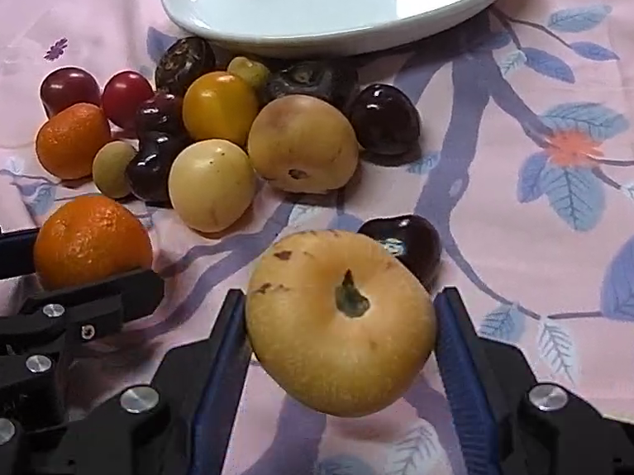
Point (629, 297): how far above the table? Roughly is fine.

Around 0 cm

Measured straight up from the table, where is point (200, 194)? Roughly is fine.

Around 2 cm

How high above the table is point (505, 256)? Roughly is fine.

Around 0 cm

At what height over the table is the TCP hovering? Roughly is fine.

Around 5 cm

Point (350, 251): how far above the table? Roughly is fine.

Around 7 cm

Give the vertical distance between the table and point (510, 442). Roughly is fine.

Around 8 cm

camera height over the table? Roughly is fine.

Around 17 cm

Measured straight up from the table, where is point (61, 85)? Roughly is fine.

Around 3 cm

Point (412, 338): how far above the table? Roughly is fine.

Around 6 cm

